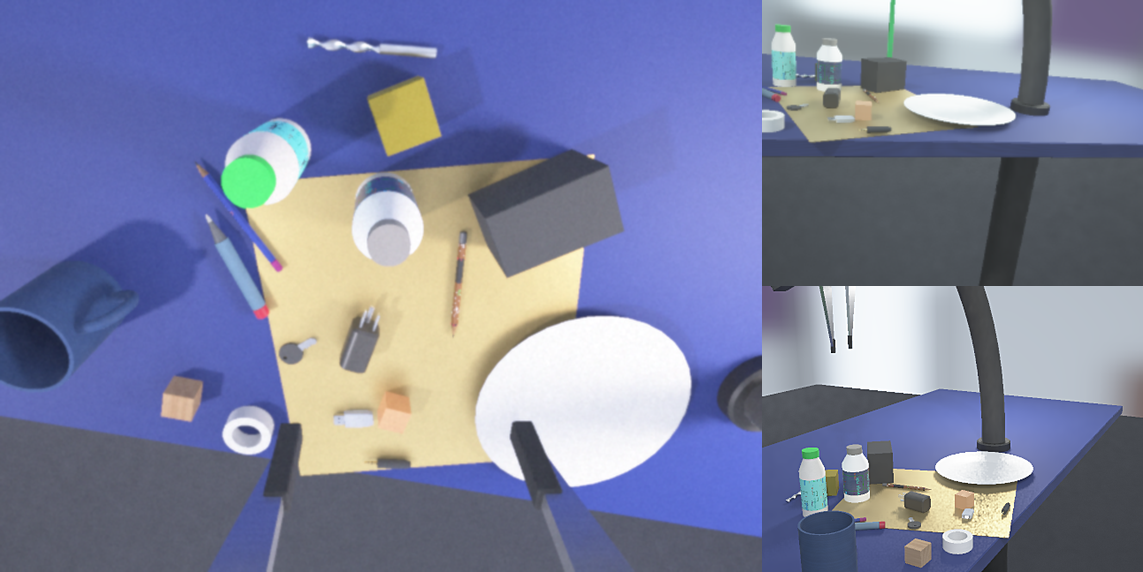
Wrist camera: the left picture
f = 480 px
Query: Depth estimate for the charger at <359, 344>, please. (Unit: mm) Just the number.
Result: 443
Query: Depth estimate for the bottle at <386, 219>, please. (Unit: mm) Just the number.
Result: 321
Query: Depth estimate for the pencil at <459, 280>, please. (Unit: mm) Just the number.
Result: 443
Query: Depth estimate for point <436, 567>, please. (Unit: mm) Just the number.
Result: 1905
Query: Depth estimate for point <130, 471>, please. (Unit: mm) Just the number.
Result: 1650
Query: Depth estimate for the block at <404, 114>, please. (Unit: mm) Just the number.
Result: 346
